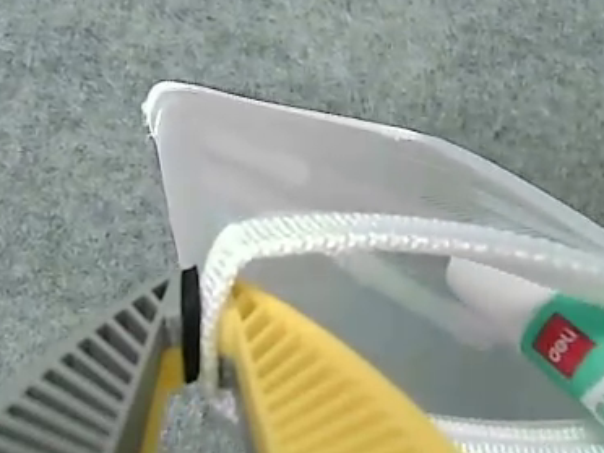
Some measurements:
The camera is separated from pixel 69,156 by 0.298 m.
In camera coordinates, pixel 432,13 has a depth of 0.347 m.
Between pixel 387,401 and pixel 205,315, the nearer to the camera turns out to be pixel 387,401.
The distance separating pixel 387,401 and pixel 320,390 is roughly 0.009 m.
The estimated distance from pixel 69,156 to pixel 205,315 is 0.191 m.
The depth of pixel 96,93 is 0.302 m.
